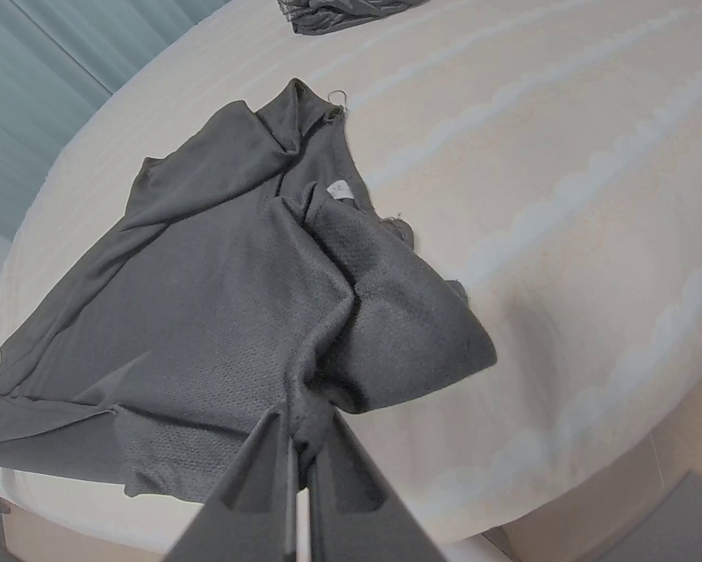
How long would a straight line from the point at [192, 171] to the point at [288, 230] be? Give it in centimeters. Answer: 13.9 cm
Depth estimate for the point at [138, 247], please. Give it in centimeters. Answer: 19.7 cm
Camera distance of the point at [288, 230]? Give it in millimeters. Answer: 127 mm
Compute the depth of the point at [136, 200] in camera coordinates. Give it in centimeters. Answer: 20.0 cm
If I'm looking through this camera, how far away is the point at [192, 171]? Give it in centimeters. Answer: 19.5 cm
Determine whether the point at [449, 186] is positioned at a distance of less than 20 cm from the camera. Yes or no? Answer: yes
